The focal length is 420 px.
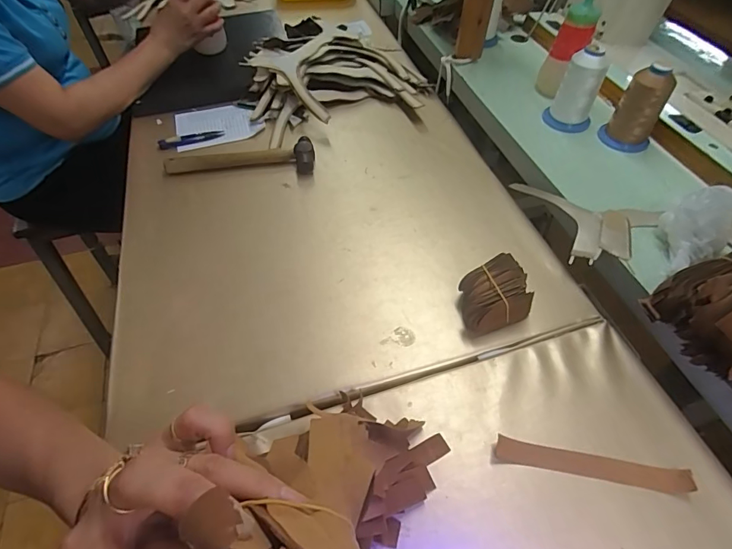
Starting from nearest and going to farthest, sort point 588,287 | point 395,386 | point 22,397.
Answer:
point 22,397 < point 395,386 < point 588,287

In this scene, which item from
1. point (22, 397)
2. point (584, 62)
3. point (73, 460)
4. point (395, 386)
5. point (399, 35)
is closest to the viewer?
point (73, 460)

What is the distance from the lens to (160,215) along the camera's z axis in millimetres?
570

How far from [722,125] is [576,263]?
352 mm

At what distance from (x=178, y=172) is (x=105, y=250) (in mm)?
830

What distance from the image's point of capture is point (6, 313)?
1194mm

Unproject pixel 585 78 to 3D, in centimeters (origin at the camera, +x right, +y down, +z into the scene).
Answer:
(30.0, -26.9, 56.6)

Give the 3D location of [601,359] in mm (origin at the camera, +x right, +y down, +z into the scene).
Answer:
(242, 87, 431)

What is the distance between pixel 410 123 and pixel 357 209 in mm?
213

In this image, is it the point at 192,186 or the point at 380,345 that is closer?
the point at 380,345

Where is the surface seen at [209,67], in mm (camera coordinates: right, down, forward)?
(-274, -362, 725)

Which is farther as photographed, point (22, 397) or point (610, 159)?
point (610, 159)

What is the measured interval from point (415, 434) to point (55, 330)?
1236 millimetres

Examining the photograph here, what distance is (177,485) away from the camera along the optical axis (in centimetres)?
14.9

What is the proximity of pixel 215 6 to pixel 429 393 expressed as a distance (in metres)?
0.736

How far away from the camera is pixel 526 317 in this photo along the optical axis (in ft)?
1.517

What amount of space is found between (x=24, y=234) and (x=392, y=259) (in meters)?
0.781

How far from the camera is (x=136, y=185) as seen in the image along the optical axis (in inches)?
23.75

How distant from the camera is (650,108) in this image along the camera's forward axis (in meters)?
0.548

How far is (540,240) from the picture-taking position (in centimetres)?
52.9

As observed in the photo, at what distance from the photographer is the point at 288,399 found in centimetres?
42.0

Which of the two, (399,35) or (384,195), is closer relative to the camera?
(384,195)

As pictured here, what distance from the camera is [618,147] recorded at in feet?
1.965
